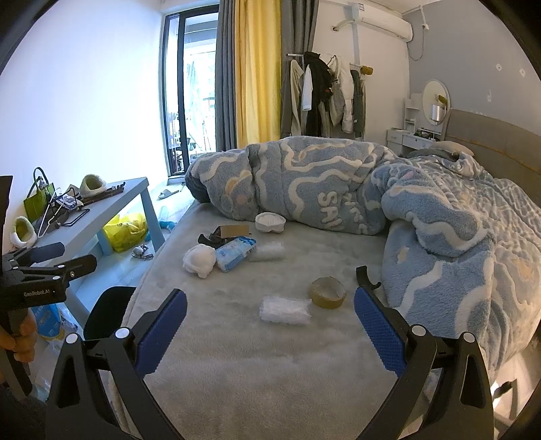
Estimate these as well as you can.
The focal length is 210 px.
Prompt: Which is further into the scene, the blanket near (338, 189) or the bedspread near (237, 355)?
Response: blanket

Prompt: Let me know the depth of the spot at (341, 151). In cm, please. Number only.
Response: 50.0

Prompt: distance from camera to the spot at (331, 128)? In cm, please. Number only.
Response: 198.1

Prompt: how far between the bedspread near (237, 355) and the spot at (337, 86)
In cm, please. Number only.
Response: 214.6

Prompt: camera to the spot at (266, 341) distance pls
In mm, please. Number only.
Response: 220

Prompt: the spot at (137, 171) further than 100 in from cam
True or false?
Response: False

